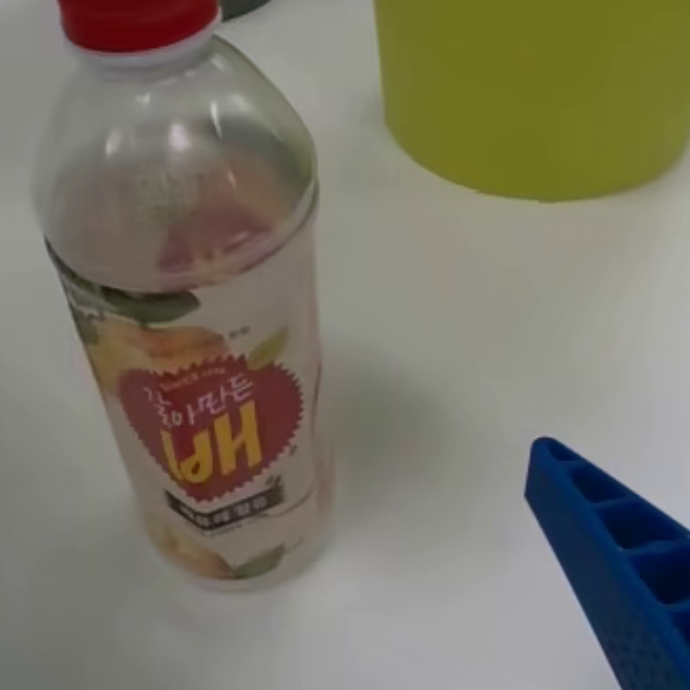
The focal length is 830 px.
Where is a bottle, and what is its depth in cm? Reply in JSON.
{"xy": [177, 213], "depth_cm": 17.4}
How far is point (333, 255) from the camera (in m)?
0.39
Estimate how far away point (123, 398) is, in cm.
21.5
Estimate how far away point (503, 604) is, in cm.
26.3
